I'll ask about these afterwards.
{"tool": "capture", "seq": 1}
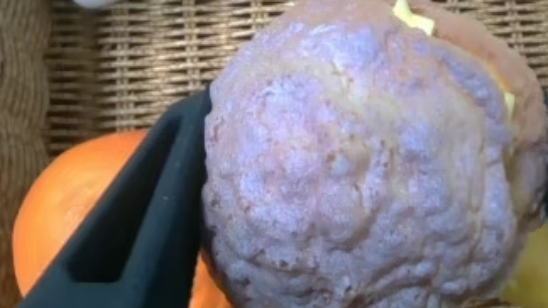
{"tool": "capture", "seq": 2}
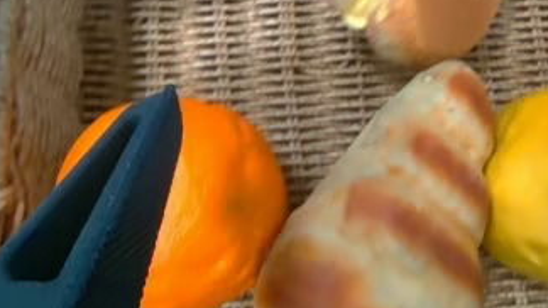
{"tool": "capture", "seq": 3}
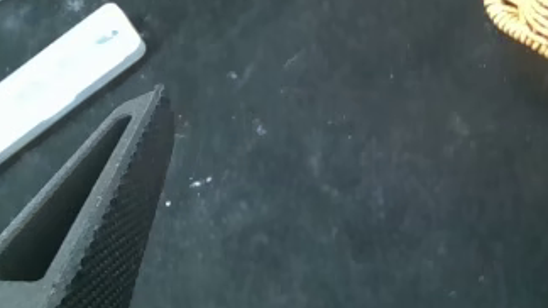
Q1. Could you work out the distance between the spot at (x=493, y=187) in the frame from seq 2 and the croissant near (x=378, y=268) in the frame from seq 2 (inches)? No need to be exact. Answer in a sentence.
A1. I'd say 2 inches.

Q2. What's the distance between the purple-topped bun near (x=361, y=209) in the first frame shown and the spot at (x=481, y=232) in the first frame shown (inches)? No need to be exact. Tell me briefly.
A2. Approximately 1 inch.

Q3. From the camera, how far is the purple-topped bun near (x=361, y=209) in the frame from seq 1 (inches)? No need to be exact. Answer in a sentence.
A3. Its depth is about 3 inches.

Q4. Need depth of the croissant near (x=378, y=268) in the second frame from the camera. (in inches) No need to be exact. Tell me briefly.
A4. 6 inches, roughly.

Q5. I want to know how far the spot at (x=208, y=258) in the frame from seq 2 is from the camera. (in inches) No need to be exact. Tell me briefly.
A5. Around 6 inches.

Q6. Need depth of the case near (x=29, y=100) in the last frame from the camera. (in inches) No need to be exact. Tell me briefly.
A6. 12 inches, roughly.

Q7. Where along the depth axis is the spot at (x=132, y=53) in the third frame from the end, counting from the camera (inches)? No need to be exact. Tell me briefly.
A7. Approximately 9 inches.

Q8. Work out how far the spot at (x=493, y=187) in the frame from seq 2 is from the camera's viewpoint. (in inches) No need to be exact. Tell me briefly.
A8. 7 inches.

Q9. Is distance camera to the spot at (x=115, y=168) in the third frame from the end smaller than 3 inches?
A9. no

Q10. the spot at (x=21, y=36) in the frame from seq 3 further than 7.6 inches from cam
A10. yes

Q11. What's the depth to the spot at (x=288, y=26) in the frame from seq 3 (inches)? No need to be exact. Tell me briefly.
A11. Roughly 11 inches from the viewpoint.

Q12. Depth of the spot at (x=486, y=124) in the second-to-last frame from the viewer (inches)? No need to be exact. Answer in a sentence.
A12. It's about 7 inches away.

